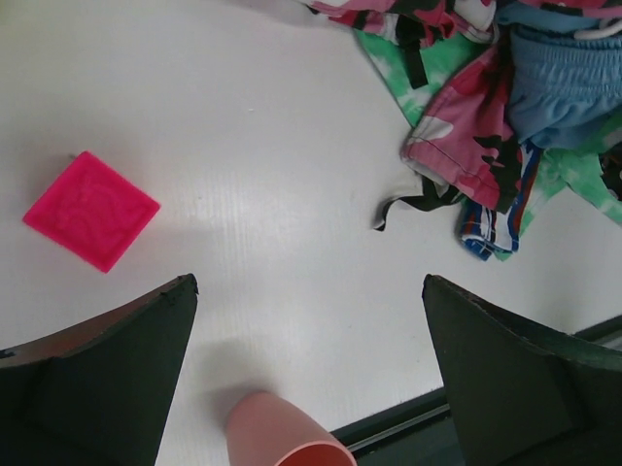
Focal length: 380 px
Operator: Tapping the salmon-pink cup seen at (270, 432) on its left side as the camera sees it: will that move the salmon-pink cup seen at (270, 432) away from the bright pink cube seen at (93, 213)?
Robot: yes
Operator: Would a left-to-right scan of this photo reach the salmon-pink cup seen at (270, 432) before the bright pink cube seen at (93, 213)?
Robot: no
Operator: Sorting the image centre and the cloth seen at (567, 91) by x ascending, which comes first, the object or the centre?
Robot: the centre
